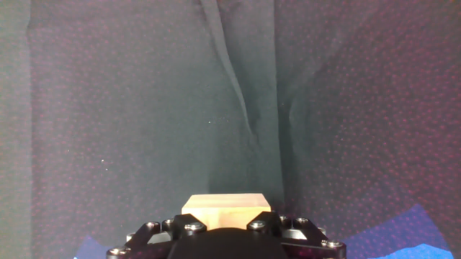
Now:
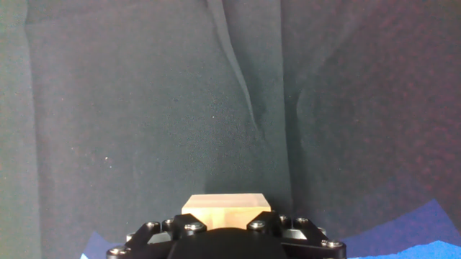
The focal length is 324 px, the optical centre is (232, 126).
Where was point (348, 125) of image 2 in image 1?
[337, 132]
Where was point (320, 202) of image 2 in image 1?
[312, 206]
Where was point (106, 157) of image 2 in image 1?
[103, 160]
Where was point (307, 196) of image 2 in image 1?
[300, 199]
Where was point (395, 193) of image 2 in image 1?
[382, 197]
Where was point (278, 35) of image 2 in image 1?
[272, 48]
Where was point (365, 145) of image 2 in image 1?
[353, 152]
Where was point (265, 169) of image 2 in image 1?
[259, 173]
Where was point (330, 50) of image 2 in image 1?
[320, 63]
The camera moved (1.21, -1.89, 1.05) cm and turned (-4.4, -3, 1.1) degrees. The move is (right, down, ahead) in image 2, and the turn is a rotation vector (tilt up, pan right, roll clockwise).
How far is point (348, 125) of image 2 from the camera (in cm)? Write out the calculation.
In image 1: (337, 132)
Lens distortion: small
With the camera's turn undone = (337, 132) rotated by (4.4, 3, -1.1) degrees = (356, 105)
Parallax in y = 105 - 125 = -20 px
Pixels from centre = 105 - 126 = -21 px
Depth = (focal length * move down - pixels from centre * move ahead) / parallax = (324 * (-1.89) - (-21) * 1.05) / (-20) = (-612.36 - (-22.05)) / (-20) = -590.31 / (-20) = 29.5 cm
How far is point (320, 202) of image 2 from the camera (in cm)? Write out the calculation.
In image 1: (312, 206)
Lens distortion: small
With the camera's turn undone = (312, 206) rotated by (4.4, 3, -1.1) degrees = (330, 179)
Parallax in y = 179 - 202 = -23 px
Pixels from centre = 179 - 126 = 53 px
Depth = (focal length * move down - pixels from centre * move ahead) / parallax = (324 * (-1.89) - 53 * 1.05) / (-23) = (-612.36 - 55.65) / (-23) = -668.01 / (-23) = 29.0 cm
